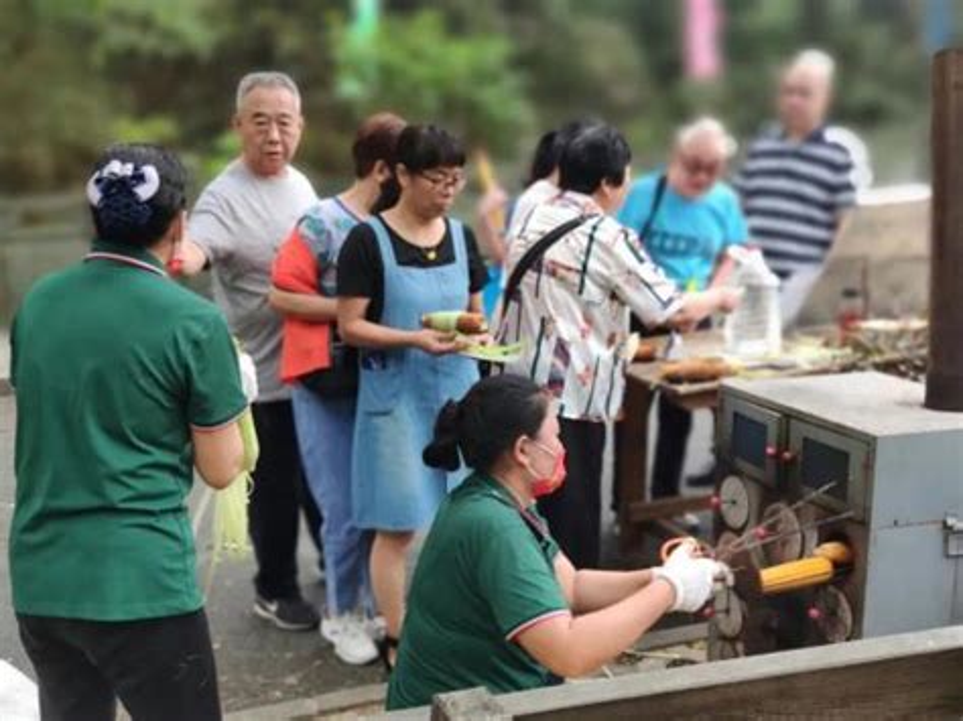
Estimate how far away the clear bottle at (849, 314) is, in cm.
520.5
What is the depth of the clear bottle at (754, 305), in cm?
427.0
